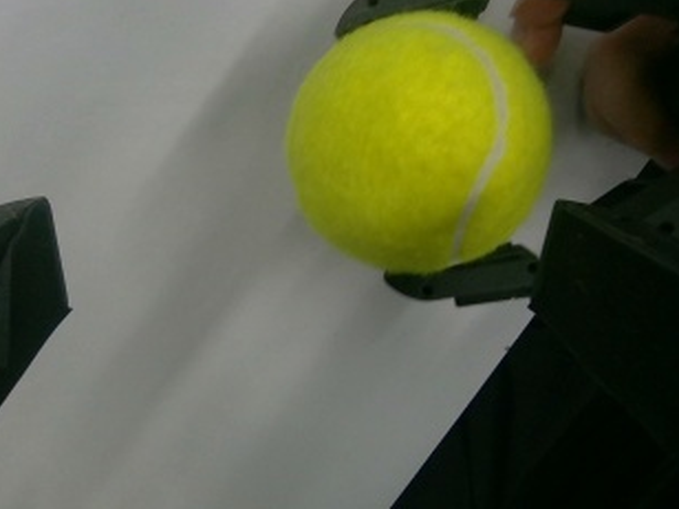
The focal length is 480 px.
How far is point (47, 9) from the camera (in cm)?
17.5
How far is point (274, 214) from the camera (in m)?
0.195
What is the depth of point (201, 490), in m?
0.207
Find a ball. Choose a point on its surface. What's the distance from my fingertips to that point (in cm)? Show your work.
Where the fingertips would meet: at (299, 224), depth ≈ 10.8 cm
Ball: at (417, 139), depth ≈ 10.0 cm
Ahead = object depth − fingertip depth = 10.0 − 10.8 = -0.8 cm
Right of the fingertips ≈ 2.4 cm
Down from the fingertips ≈ -1.7 cm
Total distance = √(ahead² + right² + down²) = √((-0.8)² + 2.4² + (-1.7)²) = 3.0 cm
